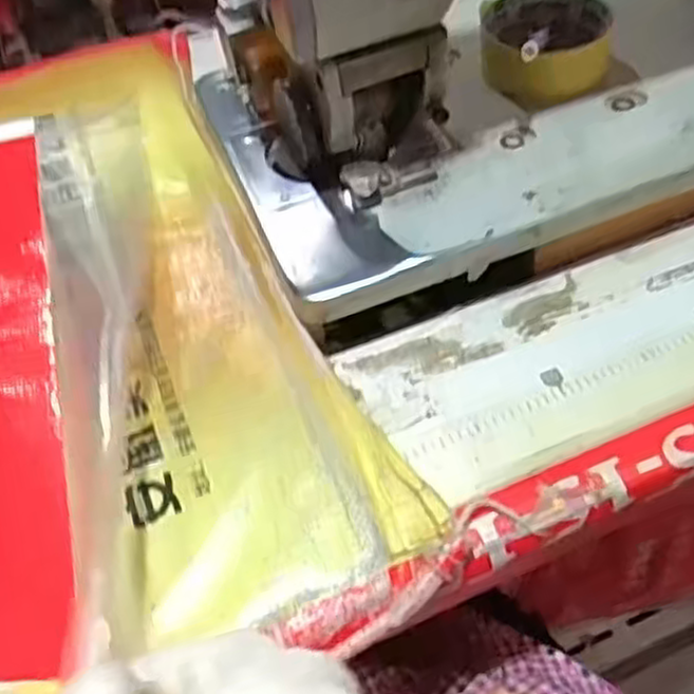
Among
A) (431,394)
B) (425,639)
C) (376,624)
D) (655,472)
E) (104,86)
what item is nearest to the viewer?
(376,624)

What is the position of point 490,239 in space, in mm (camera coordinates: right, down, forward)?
(76, -57, 422)

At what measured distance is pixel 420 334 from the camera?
45.2 cm

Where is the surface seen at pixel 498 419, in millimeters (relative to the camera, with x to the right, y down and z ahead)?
(78, 38, 405)

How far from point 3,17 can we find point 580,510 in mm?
2100

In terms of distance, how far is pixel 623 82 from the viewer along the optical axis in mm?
497

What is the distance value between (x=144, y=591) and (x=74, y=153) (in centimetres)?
32.4

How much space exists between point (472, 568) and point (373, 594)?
0.162 feet

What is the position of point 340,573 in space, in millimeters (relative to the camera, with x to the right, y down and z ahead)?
(-3, 99, 344)

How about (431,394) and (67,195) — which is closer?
(431,394)

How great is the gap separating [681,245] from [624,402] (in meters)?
0.128

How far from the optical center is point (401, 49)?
0.418 m

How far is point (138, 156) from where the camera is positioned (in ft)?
1.751

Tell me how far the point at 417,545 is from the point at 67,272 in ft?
0.841

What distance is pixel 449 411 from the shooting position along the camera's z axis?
0.413m

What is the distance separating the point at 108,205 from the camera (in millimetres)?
501

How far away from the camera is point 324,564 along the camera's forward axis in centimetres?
34.6

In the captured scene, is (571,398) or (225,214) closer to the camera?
(571,398)

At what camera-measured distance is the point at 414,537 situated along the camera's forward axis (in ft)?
1.170

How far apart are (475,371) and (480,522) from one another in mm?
93

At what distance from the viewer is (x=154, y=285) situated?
0.453m

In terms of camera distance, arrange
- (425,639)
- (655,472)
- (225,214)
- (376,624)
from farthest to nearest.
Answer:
(425,639) → (225,214) → (655,472) → (376,624)

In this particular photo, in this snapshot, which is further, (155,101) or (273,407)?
(155,101)
